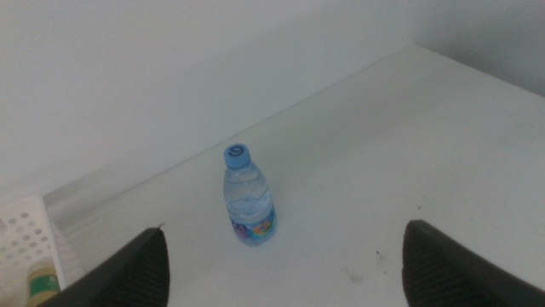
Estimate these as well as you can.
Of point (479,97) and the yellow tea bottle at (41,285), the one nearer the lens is the yellow tea bottle at (41,285).
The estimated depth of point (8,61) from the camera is 487mm.
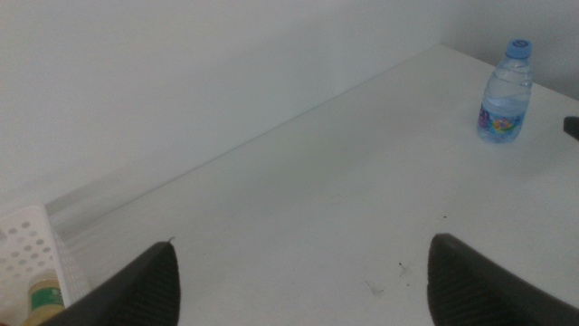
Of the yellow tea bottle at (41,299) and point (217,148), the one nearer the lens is the yellow tea bottle at (41,299).
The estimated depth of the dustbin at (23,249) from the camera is 515mm.
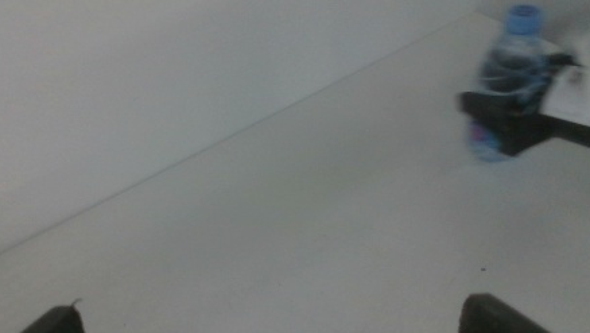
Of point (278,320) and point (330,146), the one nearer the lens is point (278,320).
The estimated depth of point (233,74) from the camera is 736mm.
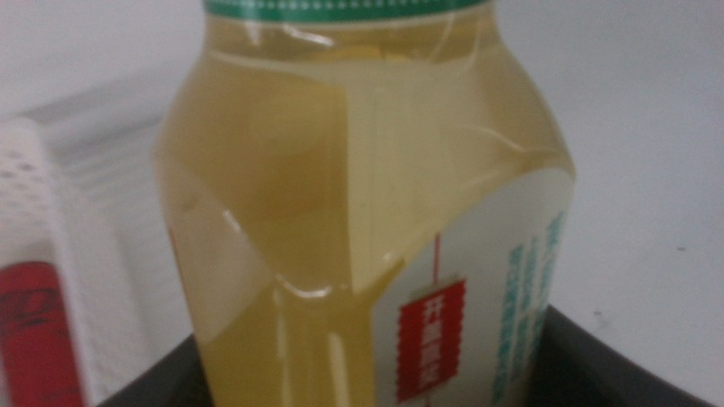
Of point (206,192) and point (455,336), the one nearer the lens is point (455,336).
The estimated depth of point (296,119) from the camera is 269mm.
